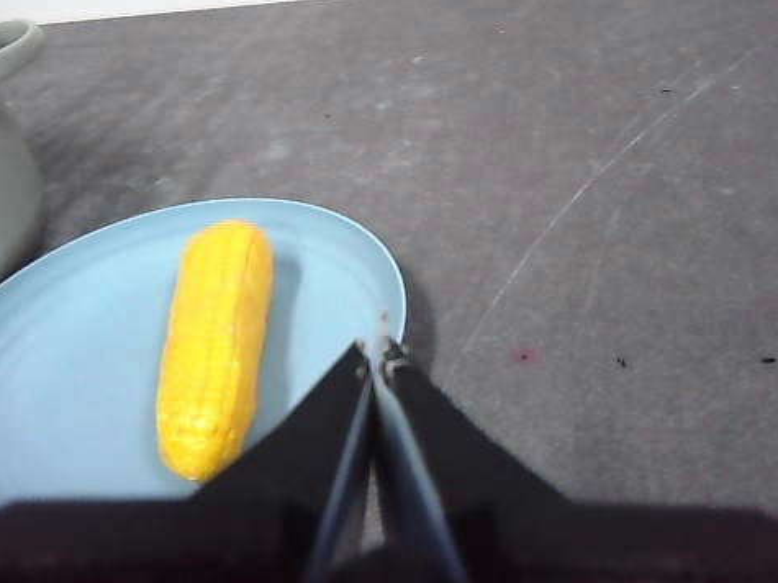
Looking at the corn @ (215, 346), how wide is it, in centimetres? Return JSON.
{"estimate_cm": 3.7}
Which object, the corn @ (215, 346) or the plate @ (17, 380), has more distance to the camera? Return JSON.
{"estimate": "plate"}
